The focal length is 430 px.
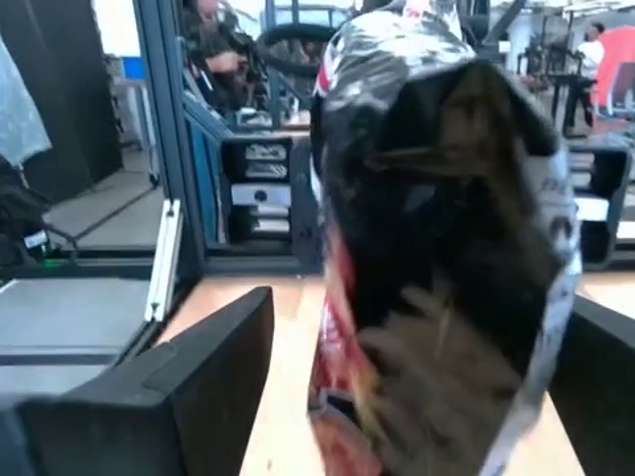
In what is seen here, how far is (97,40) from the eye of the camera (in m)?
3.59

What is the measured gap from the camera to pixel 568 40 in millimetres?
3780

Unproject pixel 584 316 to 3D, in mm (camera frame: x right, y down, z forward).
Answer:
(53, 16, 82)

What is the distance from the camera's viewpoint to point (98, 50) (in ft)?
11.79

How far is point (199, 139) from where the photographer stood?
1.796 ft

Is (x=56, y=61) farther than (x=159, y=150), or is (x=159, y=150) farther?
(x=56, y=61)

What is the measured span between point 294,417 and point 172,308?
9.21 inches

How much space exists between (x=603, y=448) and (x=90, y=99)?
4.11m

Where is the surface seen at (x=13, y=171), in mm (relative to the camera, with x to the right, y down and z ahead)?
(-382, -84, 572)

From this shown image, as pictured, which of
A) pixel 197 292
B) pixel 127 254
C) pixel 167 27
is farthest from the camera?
pixel 127 254

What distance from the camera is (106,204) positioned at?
3381 mm

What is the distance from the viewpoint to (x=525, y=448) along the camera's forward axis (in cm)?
29.9

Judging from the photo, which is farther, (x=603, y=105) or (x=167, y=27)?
(x=603, y=105)

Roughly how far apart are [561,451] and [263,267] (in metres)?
0.39

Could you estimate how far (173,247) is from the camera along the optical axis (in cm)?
52.9

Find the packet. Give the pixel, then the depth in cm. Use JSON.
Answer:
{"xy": [443, 265], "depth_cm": 6.8}

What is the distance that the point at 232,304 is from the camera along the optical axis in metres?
0.10
